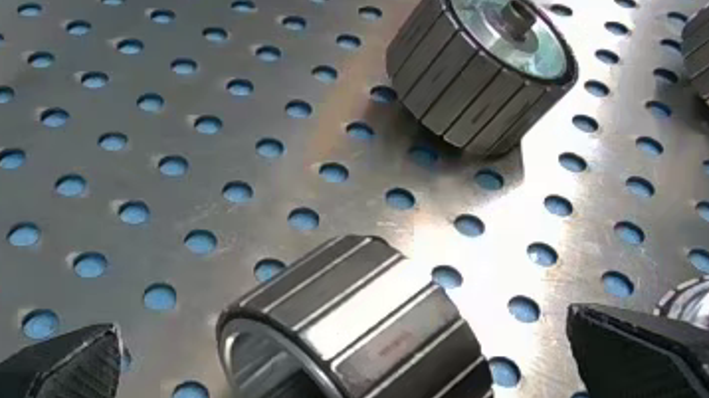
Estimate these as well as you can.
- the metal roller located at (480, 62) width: 3 centimeters.
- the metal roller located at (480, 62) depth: 15 centimeters.
